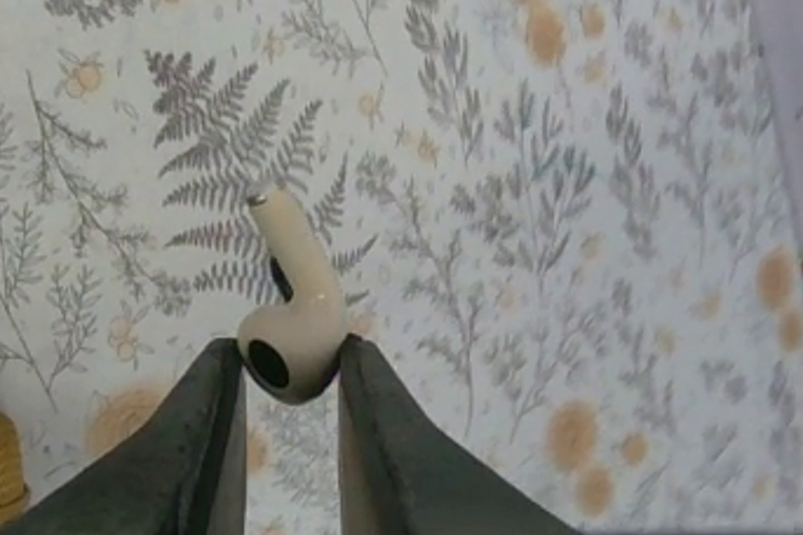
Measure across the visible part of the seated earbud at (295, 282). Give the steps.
Physical span ~ 2.6 cm
Opposite edges: (287, 402), (301, 210)
Apparent span = sqrt((301 - 287)**2 + (402 - 210)**2) = 193 px
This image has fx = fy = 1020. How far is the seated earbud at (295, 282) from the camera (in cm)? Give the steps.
Depth = focal length * physical span / apparent span = 1020 * 2.6 / 193 = 13.7 cm
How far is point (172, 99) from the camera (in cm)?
43.7
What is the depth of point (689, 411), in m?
0.63
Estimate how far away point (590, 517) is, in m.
0.59
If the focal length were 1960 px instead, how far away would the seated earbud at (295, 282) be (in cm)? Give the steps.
Depth = focal length * physical span / apparent span = 1960 * 2.6 / 193 = 26.4 cm
